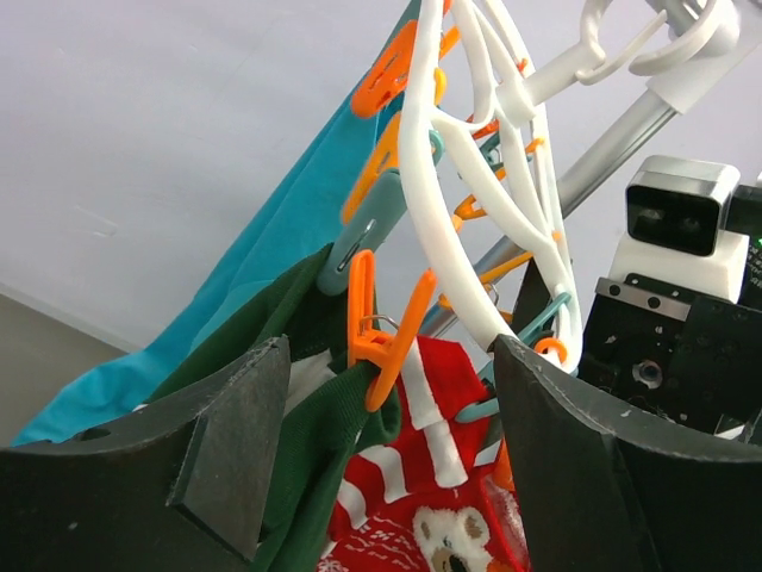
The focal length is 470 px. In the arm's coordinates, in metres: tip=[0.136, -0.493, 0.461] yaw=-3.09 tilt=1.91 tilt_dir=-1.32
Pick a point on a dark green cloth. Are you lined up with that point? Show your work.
Dark green cloth: pixel (329, 428)
Where the gripper would land, going straight down: (354, 401)
Offset right in the picture ≈ -0.003 m
Offset up in the picture ≈ 0.000 m
Picture right, in the arm's axes = (cos(yaw), sin(yaw)) = (cos(-3.09), sin(-3.09)) = (-0.999, -0.052)
Picture up, in the arm's axes = (-sin(yaw), cos(yaw)) = (0.052, -0.999)
Move = offset right × picture right + offset up × picture up = -0.003 × (-0.999, -0.052) + 0.000 × (0.052, -0.999) = (0.003, 0.000) m
Goal = tip + move = (0.136, -0.493) + (0.003, 0.000) = (0.139, -0.493) m
Length of the move = √(0.003² + 0.000²) = 0.003 m
Lined up (within 0.02 m)? 0.003 < 0.02, so yes
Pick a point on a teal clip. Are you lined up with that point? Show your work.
Teal clip: pixel (474, 411)
Where the gripper would land, going straight down: (354, 401)
Offset right in the picture ≈ 0.060 m
Offset up in the picture ≈ 0.035 m (measured in the arm's xy plane; from this camera angle, the point appears below the landing spot)
Picture right, in the arm's axes = (cos(yaw), sin(yaw)) = (cos(-3.09), sin(-3.09)) = (-0.999, -0.052)
Picture up, in the arm's axes = (-sin(yaw), cos(yaw)) = (0.052, -0.999)
Move = offset right × picture right + offset up × picture up = 0.060 × (-0.999, -0.052) + 0.035 × (0.052, -0.999) = (-0.058, -0.038) m
Goal = tip + move = (0.136, -0.493) + (-0.058, -0.038) = (0.078, -0.531) m
Length of the move = √((-0.058)² + (-0.038)²) = 0.069 m
Lined up (within 0.02 m)? 0.069 ≥ 0.02, so no
